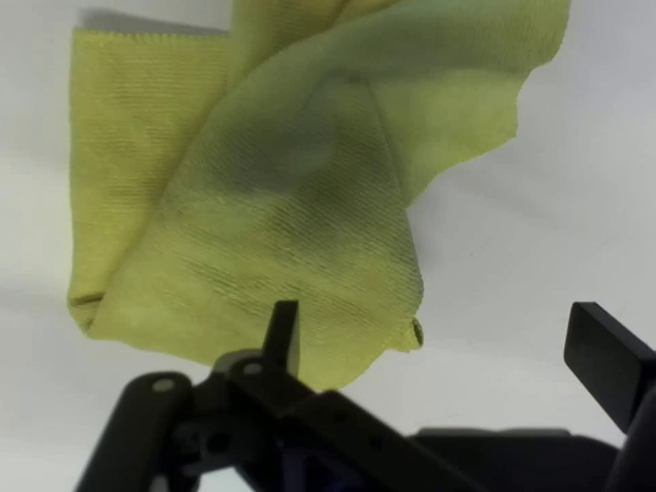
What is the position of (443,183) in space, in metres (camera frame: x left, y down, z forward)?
(-0.057, -0.031, 0.246)

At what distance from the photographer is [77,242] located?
21.5 cm

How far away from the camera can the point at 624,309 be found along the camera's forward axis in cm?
32.1

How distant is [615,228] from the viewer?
287 millimetres

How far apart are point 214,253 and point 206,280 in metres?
0.012

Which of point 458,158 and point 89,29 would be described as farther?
point 458,158

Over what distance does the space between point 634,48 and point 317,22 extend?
15.6 centimetres

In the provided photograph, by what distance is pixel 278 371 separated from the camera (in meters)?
0.114

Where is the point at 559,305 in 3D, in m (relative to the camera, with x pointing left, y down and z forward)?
(-0.143, 0.037, 0.306)

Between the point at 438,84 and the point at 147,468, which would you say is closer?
the point at 147,468

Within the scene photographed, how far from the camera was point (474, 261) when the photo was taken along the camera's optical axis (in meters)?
0.275

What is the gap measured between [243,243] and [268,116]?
48 millimetres

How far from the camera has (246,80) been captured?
0.614 ft

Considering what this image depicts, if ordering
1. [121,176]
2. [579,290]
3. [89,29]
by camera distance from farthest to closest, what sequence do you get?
1. [579,290]
2. [121,176]
3. [89,29]

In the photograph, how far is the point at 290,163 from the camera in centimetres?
18.7

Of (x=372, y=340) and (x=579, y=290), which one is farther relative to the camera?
(x=579, y=290)

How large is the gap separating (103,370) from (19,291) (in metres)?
0.057

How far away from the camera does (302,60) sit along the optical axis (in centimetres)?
18.6

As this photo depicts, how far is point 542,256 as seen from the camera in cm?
28.5

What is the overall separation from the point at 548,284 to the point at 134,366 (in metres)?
0.235

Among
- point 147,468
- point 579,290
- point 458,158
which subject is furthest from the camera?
point 579,290

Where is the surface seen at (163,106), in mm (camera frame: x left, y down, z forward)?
(64, -54, 197)

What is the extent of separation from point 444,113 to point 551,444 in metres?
0.161
